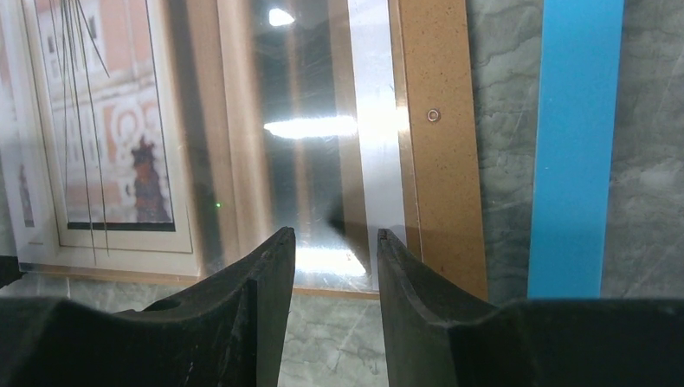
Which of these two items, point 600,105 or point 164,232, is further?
point 164,232

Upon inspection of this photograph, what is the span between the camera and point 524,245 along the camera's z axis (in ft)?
0.44

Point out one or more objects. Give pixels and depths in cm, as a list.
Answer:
- brown backing board (435, 158): 14.2 cm

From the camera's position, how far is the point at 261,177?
179 millimetres

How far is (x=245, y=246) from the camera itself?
18.9 cm

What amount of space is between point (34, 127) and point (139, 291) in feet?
0.44

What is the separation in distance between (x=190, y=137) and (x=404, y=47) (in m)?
0.12

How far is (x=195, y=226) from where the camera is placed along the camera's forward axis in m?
0.20

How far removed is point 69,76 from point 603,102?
0.916ft

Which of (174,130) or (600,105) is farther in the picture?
(174,130)

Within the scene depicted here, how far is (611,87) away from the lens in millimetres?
112

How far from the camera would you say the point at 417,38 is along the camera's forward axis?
0.14 m

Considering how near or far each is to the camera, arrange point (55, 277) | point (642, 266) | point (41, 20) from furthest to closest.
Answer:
point (55, 277) → point (41, 20) → point (642, 266)

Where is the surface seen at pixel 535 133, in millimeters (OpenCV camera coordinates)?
(67, -21, 129)

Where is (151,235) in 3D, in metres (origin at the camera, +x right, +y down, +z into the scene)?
(-0.110, 0.024, 0.217)

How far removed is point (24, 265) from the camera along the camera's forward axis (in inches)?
11.32

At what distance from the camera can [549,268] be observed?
0.13 meters

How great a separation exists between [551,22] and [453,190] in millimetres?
64
